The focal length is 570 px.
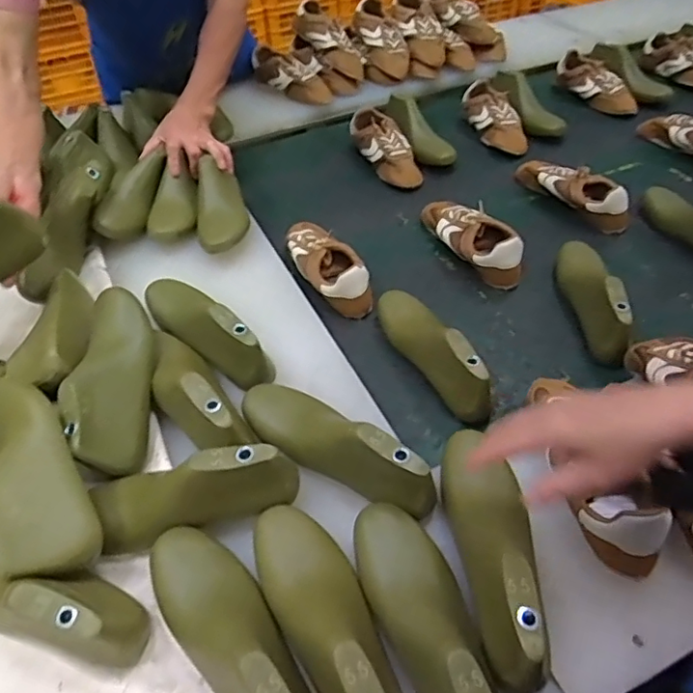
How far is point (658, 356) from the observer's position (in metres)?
0.629

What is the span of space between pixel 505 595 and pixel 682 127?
1.055 m

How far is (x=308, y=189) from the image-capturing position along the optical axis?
101.2cm

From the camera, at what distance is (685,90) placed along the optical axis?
4.319 feet

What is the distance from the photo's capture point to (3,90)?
0.782 metres

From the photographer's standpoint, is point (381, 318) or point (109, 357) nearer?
point (109, 357)

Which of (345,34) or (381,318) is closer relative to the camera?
(381,318)

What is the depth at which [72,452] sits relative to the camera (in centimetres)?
53.7

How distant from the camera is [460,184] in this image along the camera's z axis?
3.412ft

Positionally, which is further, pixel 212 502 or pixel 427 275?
pixel 427 275

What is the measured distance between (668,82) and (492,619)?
1.341 meters

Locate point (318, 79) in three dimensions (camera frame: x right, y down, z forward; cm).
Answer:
(-5.8, -55.9, 119.8)

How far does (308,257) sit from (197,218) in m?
0.191

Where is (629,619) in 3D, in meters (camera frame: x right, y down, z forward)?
(0.242, 0.233, 0.489)

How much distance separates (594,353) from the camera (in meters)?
0.753

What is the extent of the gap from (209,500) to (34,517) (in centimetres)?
14.3

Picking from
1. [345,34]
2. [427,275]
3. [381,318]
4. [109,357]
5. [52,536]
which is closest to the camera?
[52,536]

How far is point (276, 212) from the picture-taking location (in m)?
0.989

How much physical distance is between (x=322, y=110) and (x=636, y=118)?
67.5cm

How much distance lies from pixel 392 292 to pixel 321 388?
17.9 centimetres

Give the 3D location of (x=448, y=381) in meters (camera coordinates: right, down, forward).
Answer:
(0.121, 0.042, 0.680)

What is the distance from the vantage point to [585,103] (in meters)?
1.272

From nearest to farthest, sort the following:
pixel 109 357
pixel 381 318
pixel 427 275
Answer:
pixel 109 357 < pixel 381 318 < pixel 427 275
